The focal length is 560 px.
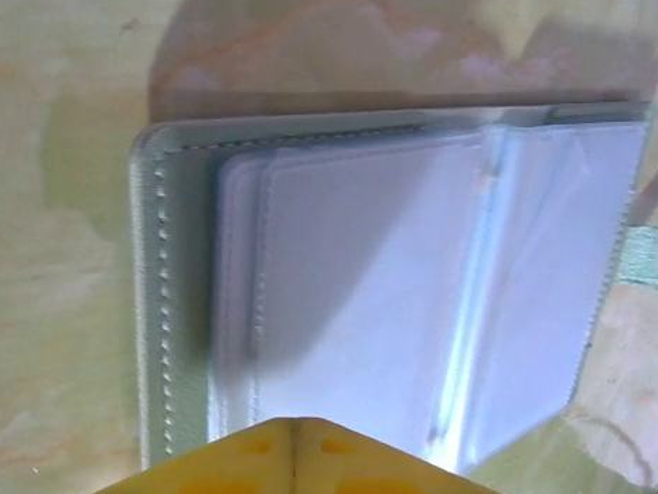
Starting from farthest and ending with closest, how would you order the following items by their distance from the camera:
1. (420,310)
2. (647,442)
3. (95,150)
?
(647,442) → (420,310) → (95,150)

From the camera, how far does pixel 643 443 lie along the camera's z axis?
31.6 cm

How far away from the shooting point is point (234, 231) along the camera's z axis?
0.081 metres

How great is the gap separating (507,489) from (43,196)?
0.653ft

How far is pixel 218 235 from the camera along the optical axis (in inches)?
3.19

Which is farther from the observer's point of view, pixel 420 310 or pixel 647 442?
pixel 647 442

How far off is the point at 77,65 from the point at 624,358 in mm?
247

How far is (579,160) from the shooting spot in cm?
14.2

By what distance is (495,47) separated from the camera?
4.73 inches

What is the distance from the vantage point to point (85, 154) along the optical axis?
0.072 metres

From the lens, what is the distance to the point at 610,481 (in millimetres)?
301

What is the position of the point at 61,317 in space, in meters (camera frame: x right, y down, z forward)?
(-0.039, 0.010, 0.077)

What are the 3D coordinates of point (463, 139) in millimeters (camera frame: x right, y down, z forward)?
(26, -21, 110)

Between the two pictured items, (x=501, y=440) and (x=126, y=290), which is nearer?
(x=126, y=290)

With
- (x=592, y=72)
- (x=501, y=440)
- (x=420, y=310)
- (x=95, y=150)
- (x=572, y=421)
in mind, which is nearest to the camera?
(x=95, y=150)

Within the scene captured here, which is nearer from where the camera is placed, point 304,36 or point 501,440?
point 304,36

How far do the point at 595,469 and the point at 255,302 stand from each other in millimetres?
251

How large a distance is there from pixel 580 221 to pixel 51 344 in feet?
0.439

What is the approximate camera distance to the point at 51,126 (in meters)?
0.068

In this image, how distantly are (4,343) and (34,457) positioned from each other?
0.021 metres

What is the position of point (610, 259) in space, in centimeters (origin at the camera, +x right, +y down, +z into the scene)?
(8.6, 0.4, 17.6)

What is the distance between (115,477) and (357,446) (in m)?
0.044

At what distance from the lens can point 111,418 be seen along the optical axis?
8.8 cm
